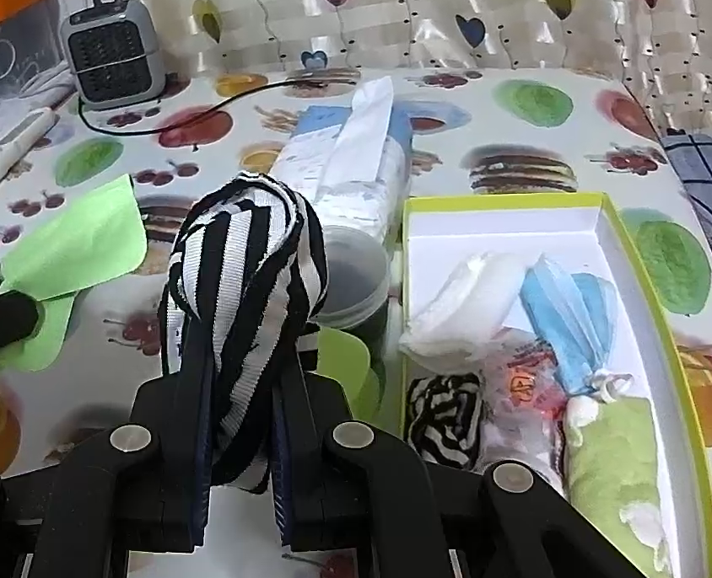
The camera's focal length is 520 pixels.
<question>For this photo, is the spot at pixel (442, 495) or the spot at pixel (223, 293) closer to the camera?</question>
<answer>The spot at pixel (442, 495) and the spot at pixel (223, 293) differ in depth, and the closer of them is the spot at pixel (442, 495).</answer>
<question>How much farther than the spot at pixel (119, 241) is the spot at pixel (288, 115) from the camera?</question>
<answer>The front-to-back separation from the spot at pixel (119, 241) back to the spot at pixel (288, 115) is 0.346 m.</answer>
<question>Measure how much further back the spot at pixel (195, 15) is relative to the spot at pixel (216, 365).</question>
<answer>The spot at pixel (195, 15) sits deeper in the scene than the spot at pixel (216, 365), by 0.553 m.</answer>
